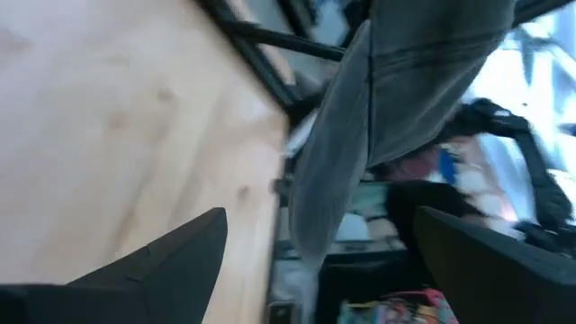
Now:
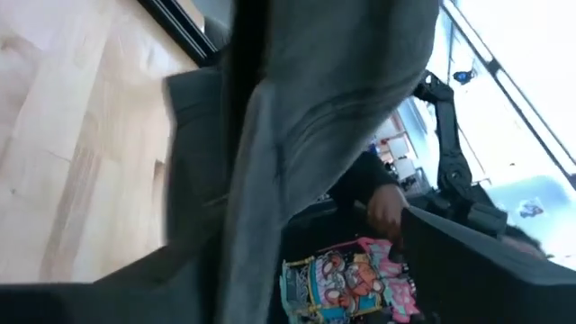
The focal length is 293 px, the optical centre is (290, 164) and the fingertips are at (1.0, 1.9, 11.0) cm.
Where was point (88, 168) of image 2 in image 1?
[193, 188]
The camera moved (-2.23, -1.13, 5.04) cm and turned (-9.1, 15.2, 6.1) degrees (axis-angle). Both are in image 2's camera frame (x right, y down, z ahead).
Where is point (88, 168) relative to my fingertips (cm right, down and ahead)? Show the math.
Match in image 1: (193, 188)
Lens distortion: small
Corrected for the turn = (193, 188) rotated by (9.1, -15.2, -6.1) degrees = (98, 157)
Parallax in y = 157 − 168 = -11 px
Pixels from centre = 157 − 164 = -7 px
Depth = (focal length × move down − pixels from centre × move ahead) / parallax = (293 × (-1.13) − (-7) × 5.04) / (-11) = (-331.09 − (-35.28)) / (-11) = -295.81 / (-11) = 26.9 cm
Right of the camera ≈ -18.8 cm
Down from the camera ≈ 0.4 cm
Offset = (right, down, depth) − fingertips = (-18.8, 0.4, 26.9) − (1.0, 1.9, 11.0) = (-19.8, -1.5, 15.9) cm
Between the fingers? no
